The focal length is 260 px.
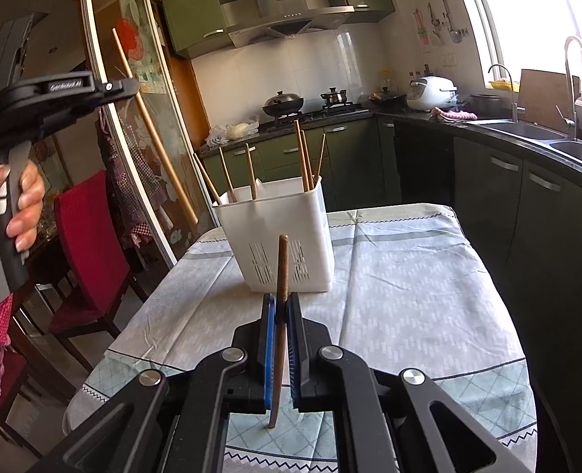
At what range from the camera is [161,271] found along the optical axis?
2020 mm

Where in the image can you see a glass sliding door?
[128,128]

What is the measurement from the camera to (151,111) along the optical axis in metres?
1.127

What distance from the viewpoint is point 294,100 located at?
5.813 ft

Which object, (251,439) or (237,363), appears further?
(251,439)

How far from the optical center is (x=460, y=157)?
2.926 feet

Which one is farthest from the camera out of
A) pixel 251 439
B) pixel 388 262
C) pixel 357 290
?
pixel 388 262

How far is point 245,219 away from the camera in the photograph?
339 mm

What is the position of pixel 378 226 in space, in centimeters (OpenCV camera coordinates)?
(17.2, -2.0, 50.0)

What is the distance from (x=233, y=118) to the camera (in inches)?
83.30

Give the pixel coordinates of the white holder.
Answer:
(278, 239)

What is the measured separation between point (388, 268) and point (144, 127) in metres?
1.200

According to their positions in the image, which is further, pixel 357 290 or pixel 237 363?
pixel 357 290

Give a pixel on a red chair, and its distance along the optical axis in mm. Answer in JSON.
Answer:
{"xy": [85, 248], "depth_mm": 880}

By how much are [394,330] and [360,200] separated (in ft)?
5.934

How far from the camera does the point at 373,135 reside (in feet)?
5.711

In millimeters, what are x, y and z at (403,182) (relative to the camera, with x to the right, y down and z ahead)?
(730, -349, 1580)

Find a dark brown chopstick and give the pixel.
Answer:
(281, 269)

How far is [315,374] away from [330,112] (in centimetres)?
206.2

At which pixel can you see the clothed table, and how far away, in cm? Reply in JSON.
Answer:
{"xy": [406, 290], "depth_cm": 33.9}

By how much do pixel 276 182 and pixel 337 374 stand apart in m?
0.320

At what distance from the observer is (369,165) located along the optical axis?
6.091 ft
